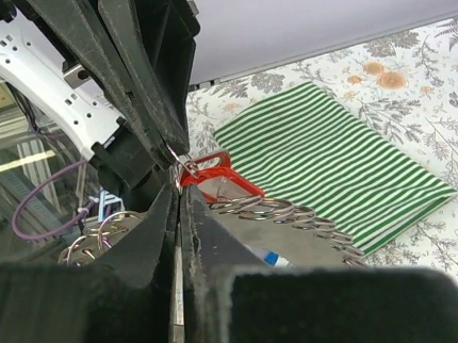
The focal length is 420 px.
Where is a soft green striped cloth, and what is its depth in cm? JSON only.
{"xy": [297, 144], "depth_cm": 60.7}
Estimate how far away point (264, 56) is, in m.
0.828
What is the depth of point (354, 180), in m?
0.542
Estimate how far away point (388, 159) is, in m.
0.548
